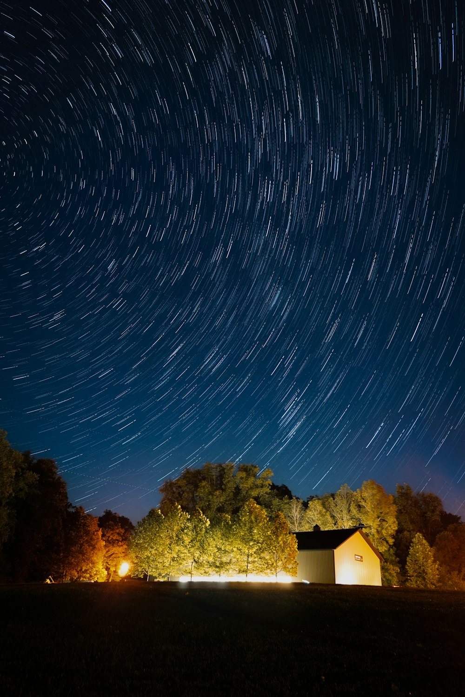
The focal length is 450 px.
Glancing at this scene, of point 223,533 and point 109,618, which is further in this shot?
point 223,533

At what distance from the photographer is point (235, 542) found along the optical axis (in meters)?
37.7

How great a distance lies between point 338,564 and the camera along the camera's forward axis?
40.4 m

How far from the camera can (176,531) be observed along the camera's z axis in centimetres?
3969

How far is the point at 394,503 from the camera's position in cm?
5566

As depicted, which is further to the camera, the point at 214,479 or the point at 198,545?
the point at 214,479

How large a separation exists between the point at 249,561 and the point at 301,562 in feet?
25.5

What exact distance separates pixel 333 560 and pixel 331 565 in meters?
0.50

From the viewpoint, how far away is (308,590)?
2503 centimetres

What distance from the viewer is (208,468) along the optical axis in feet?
180

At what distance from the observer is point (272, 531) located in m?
37.7

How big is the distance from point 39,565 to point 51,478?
6702mm

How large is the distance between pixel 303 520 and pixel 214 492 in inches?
475

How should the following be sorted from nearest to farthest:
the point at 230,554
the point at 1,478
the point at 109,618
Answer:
the point at 109,618 → the point at 1,478 → the point at 230,554

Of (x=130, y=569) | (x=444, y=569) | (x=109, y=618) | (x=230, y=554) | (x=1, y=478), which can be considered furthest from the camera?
(x=130, y=569)

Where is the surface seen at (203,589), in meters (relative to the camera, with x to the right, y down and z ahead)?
(-1.53, 12.67, 23.44)

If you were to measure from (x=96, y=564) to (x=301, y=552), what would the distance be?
71.7 feet

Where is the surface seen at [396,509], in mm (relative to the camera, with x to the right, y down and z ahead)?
(20022, 19569, 54344)

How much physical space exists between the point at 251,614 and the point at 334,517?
42155 mm

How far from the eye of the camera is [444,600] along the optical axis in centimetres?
2383

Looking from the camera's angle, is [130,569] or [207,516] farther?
[130,569]

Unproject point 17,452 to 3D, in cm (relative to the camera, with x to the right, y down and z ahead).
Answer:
(-1504, 728, 3127)

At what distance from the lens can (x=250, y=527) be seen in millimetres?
37844
